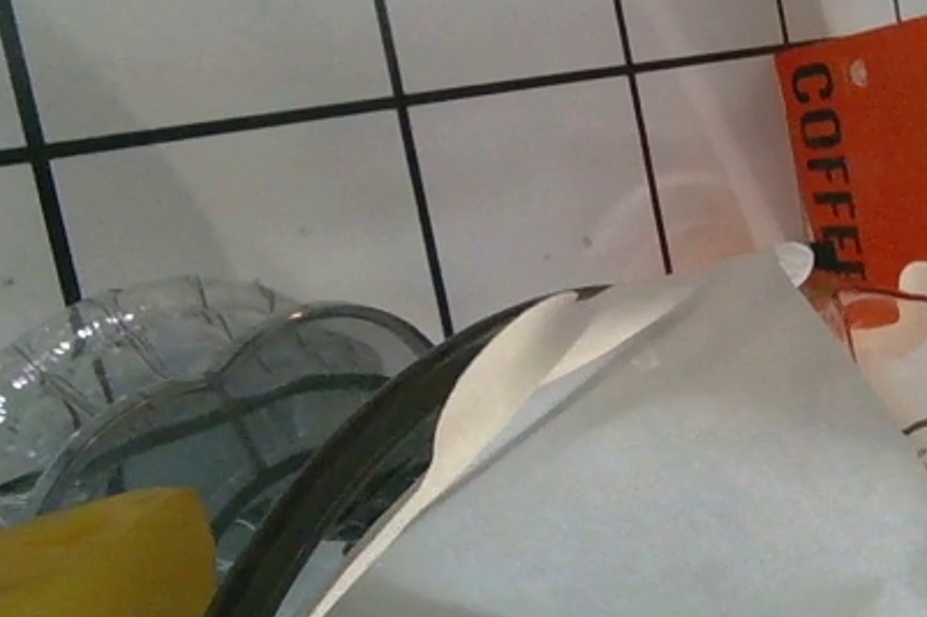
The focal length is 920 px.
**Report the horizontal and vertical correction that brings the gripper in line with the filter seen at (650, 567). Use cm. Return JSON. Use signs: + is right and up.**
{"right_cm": 0.5, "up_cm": -2.3}

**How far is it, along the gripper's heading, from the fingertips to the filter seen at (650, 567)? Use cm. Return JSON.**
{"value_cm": 1.7}

